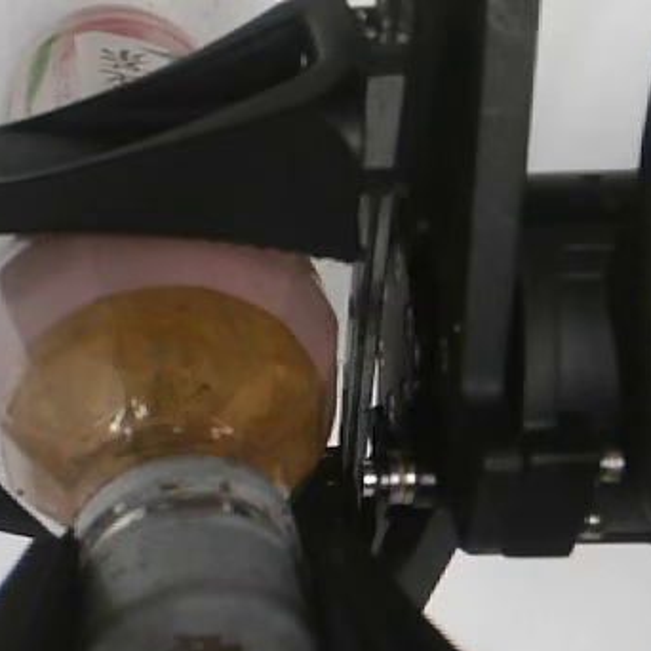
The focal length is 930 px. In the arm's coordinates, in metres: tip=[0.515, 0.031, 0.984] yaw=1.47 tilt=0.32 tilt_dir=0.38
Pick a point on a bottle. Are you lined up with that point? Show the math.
Bottle: at (151, 375)
Where the gripper would land: (199, 616)
Offset right in the image ≈ -0.003 m
Offset up in the image ≈ 0.018 m
Image right, in the arm's axes = (cos(yaw), sin(yaw)) = (cos(1.47), sin(1.47)) = (0.101, 0.995)
Image up, in the arm's axes = (-sin(yaw), cos(yaw)) = (-0.995, 0.101)
Move = offset right × image right + offset up × image up = -0.003 × (0.101, 0.995) + 0.018 × (-0.995, 0.101) = (-0.018, -0.001) m
New position = tip + move = (0.515, 0.031) + (-0.018, -0.001) = (0.497, 0.030) m
Distance to move = √((-0.018)² + (-0.001)²) = 0.018 m
Lined up (within 0.02 m)? 0.018 < 0.02, so yes
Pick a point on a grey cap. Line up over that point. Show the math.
Grey cap: at (197, 642)
Where the gripper would land: (199, 616)
Offset right in the image ≈ -0.002 m
Offset up in the image ≈ 0.013 m, after correcting for the viewing angle (in raw pixels, the point is below the landing spot)
Image right, in the arm's axes = (cos(yaw), sin(yaw)) = (cos(1.47), sin(1.47)) = (0.101, 0.995)
Image up, in the arm's axes = (-sin(yaw), cos(yaw)) = (-0.995, 0.101)
Move = offset right × image right + offset up × image up = -0.002 × (0.101, 0.995) + 0.013 × (-0.995, 0.101) = (-0.013, -0.001) m
New position = tip + move = (0.515, 0.031) + (-0.013, -0.001) = (0.502, 0.030) m
Distance to move = √((-0.013)² + (-0.001)²) = 0.013 m
Already lined up (within 0.02 m)? 0.013 < 0.02, so yes
